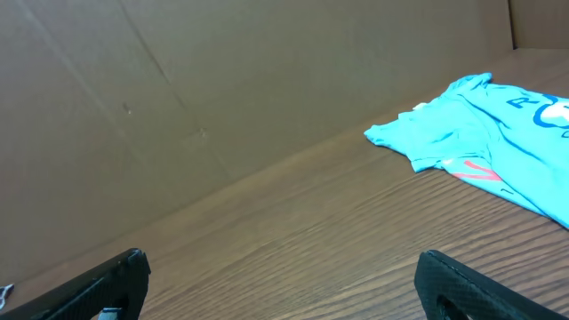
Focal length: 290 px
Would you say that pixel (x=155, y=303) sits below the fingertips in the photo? Yes.
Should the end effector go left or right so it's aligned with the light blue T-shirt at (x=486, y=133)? Easy: right.
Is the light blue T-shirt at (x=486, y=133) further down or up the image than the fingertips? In the image, the light blue T-shirt at (x=486, y=133) appears further up.
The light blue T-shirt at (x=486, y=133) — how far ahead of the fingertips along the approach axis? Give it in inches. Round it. The light blue T-shirt at (x=486, y=133) is 12 inches ahead.
